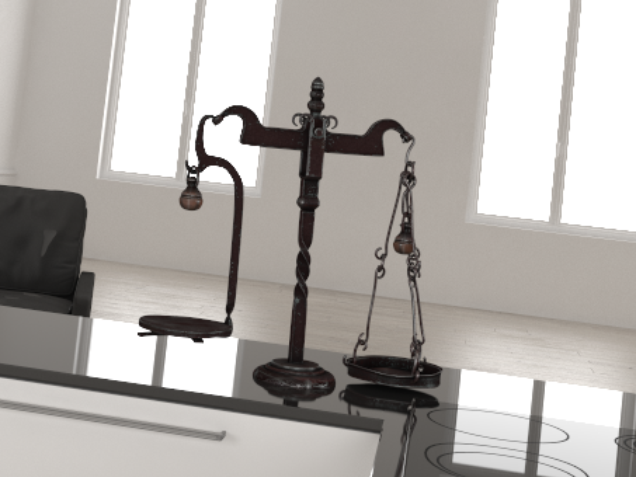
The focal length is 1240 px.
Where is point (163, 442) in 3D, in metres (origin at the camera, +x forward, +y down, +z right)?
(1.83, 0.29, -0.22)

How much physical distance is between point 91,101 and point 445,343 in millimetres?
5088

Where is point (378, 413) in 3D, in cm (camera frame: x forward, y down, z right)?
(184, 25, 8)

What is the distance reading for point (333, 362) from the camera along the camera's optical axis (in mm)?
2244

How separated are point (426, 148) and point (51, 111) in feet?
12.8

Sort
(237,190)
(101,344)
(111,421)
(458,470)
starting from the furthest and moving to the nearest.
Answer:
(101,344)
(237,190)
(111,421)
(458,470)

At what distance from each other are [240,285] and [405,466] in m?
10.5

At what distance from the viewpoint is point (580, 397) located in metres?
2.20

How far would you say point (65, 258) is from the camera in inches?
230

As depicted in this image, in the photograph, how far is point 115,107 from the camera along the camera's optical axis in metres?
12.9

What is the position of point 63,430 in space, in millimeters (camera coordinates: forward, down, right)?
(1840, 277, -371)

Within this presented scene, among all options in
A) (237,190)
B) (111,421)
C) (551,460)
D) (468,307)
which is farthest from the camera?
(468,307)

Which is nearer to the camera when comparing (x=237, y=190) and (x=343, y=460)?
(x=343, y=460)

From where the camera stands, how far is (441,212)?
41.0 ft

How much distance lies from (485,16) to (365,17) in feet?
3.90

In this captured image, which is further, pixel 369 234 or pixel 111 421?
pixel 369 234

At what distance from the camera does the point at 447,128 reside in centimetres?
1245

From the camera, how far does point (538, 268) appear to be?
1243 centimetres

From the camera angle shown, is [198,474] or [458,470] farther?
[198,474]

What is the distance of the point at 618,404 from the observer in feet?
7.14

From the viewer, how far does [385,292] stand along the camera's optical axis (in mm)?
12589

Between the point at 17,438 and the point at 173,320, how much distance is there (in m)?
0.30

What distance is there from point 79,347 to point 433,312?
9.73 m
